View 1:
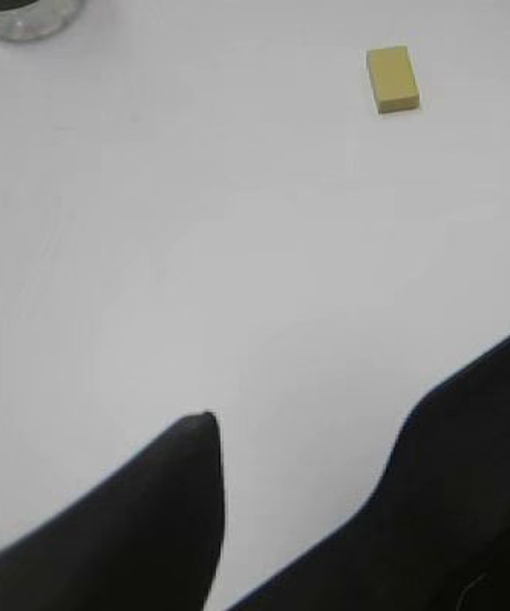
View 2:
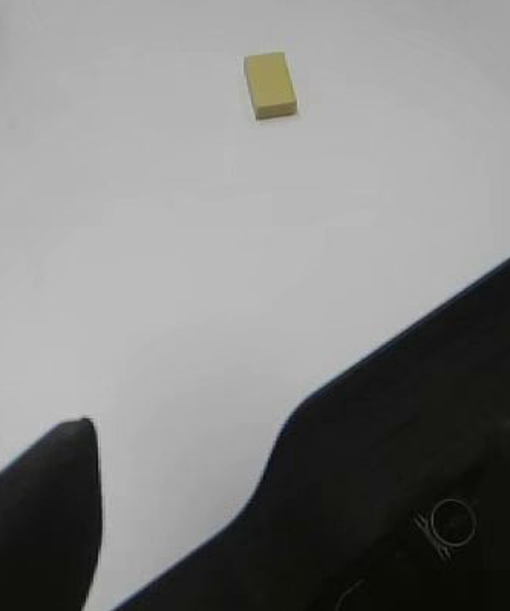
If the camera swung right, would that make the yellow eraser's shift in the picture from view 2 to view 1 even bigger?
no

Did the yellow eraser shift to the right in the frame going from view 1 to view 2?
no

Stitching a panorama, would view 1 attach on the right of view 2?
no

